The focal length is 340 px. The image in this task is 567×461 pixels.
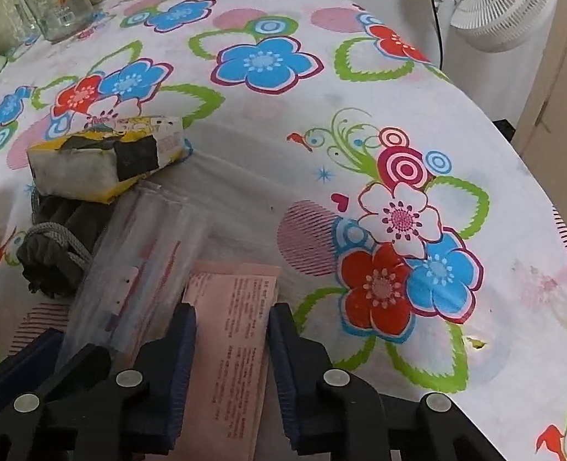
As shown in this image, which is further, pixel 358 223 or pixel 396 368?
pixel 358 223

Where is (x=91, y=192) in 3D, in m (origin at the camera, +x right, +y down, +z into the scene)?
(-0.079, -0.016, 0.123)

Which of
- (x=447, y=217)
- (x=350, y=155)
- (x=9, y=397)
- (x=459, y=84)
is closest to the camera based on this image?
(x=9, y=397)

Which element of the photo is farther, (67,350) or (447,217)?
(447,217)

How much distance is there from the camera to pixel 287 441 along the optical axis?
0.349 ft

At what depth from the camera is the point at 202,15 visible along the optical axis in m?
0.297

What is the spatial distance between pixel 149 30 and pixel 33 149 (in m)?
0.252

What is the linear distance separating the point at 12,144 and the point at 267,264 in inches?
10.19

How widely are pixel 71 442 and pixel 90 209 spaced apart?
0.329ft

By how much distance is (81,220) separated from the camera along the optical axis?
126mm

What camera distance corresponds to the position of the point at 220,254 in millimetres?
148

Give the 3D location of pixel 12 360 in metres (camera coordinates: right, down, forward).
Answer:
(-0.097, 0.049, 0.088)

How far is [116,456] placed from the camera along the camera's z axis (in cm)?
4.8

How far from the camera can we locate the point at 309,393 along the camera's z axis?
0.078m

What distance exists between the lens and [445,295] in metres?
0.130

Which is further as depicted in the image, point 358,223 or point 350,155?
point 350,155

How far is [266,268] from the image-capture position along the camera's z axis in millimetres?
139

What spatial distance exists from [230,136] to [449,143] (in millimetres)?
127

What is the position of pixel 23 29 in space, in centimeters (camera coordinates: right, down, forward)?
(-44.9, -37.1, 39.3)

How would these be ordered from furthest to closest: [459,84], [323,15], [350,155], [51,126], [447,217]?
1. [459,84]
2. [323,15]
3. [51,126]
4. [350,155]
5. [447,217]

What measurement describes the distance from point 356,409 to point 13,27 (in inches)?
27.84

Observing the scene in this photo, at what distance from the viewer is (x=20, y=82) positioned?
0.972ft

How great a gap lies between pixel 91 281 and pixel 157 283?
0.029 meters
